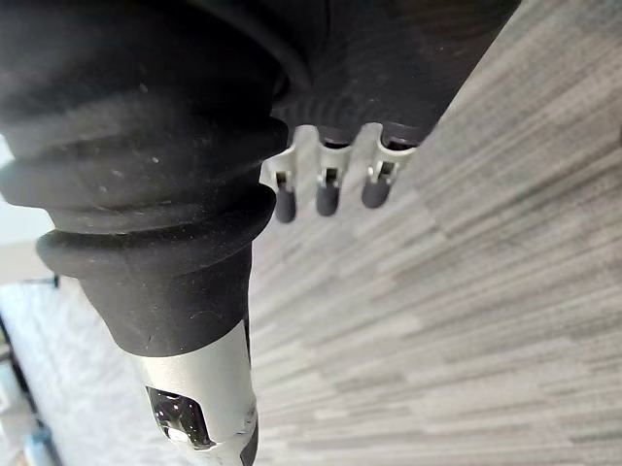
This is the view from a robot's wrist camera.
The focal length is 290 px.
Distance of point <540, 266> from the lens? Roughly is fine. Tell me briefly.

46 cm or so.

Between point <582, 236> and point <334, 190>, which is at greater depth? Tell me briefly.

Point <582, 236> is further.

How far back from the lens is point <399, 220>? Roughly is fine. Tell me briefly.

Around 57 cm.

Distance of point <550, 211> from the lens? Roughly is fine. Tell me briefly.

Close to 44 cm.

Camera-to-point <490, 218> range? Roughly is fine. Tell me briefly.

48 cm or so.

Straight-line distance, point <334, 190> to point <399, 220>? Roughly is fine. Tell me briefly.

Looks like 42 cm.

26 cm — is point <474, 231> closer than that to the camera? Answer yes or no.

No.

